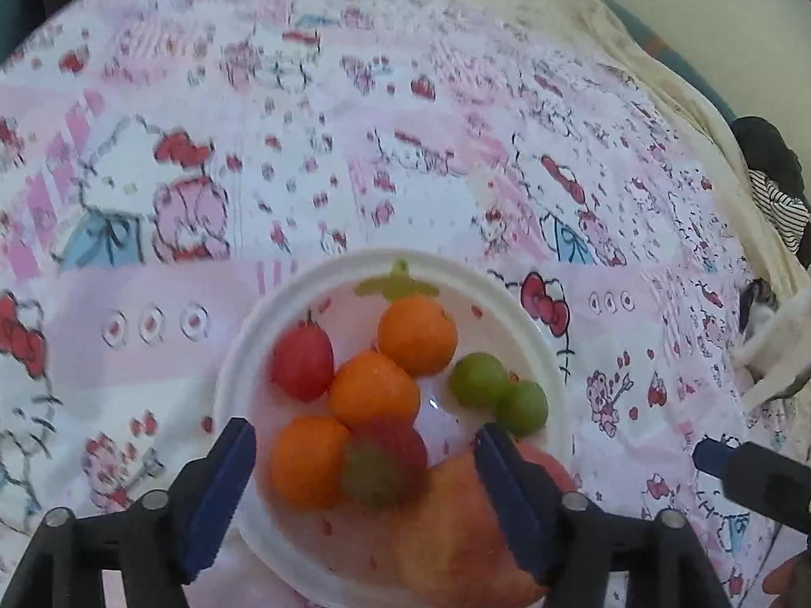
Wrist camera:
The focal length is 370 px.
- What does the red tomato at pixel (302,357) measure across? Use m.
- Looks like 0.032 metres.
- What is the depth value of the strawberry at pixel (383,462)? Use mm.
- 124 millimetres.
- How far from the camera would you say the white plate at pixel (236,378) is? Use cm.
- That's 15.7 centimetres.
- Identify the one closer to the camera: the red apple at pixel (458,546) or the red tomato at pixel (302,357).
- I'd say the red apple.
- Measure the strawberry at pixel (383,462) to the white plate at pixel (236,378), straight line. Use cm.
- Estimated: 7.6 centimetres.
